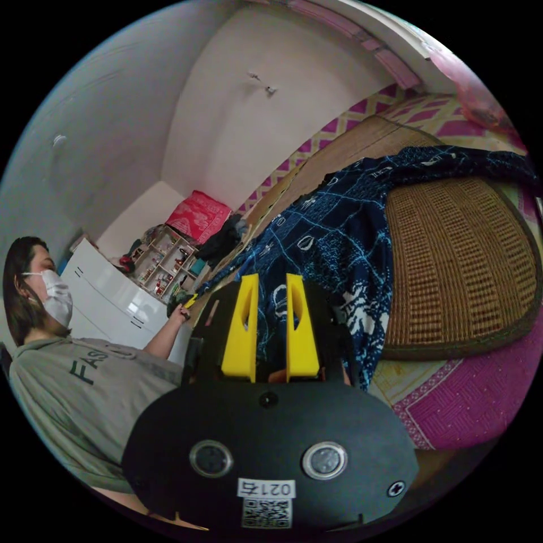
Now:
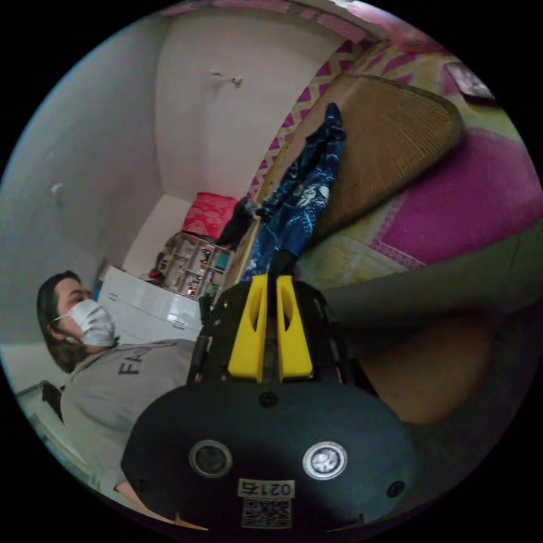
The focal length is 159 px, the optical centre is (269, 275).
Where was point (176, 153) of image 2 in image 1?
[186, 142]
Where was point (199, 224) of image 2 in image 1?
[185, 222]
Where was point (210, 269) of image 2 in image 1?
[183, 271]
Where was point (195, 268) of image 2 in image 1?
[168, 266]
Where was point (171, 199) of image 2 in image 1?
[165, 187]
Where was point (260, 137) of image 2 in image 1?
[272, 153]
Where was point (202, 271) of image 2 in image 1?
[174, 271]
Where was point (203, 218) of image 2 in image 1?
[191, 217]
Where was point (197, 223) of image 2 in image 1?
[183, 221]
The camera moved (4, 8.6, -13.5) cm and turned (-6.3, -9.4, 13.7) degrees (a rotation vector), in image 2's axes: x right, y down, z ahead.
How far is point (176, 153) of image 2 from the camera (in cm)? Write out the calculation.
Match in image 1: (186, 142)
Lens distortion: too large to triangulate
Depth ~ 245.1 cm
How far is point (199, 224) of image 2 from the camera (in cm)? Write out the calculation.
Match in image 1: (185, 222)
Lens distortion: too large to triangulate
Depth ~ 353.9 cm
